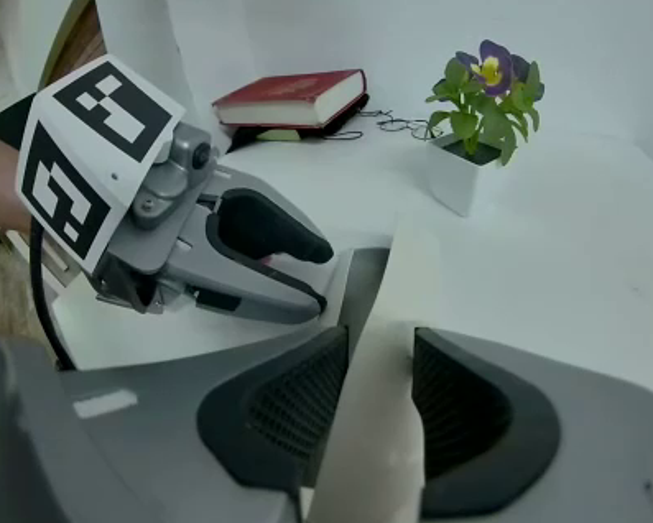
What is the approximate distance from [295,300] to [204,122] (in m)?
0.484

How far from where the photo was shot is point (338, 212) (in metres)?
0.269

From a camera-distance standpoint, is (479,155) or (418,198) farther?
(418,198)

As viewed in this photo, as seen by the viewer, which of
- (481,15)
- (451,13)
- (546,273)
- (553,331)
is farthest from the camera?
(451,13)

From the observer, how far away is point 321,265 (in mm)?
224

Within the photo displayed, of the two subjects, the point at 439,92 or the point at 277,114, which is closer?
the point at 439,92

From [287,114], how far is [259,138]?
4.55 inches

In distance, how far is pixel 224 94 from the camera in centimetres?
45.2

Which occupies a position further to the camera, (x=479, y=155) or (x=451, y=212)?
(x=451, y=212)

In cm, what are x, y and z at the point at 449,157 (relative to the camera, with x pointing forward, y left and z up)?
(18.0, -10.4, 8.8)

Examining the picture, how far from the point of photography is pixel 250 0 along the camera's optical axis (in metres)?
0.357

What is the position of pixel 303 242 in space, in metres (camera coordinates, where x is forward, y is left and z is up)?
(0.198, 0.018, 0.015)

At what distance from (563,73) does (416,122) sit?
28.0 centimetres

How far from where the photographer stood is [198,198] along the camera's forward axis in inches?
6.09

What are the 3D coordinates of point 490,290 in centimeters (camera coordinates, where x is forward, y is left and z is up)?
(16.3, -12.2, -2.6)

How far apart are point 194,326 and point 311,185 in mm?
209

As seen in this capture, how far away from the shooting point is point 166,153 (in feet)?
0.407

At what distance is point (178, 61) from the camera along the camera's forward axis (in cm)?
36.2

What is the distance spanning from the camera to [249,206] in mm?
185

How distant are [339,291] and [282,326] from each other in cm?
5.6

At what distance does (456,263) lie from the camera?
0.187 m

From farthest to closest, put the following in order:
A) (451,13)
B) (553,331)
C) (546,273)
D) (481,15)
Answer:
(451,13) → (481,15) → (546,273) → (553,331)

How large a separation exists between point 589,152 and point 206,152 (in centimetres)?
48.8
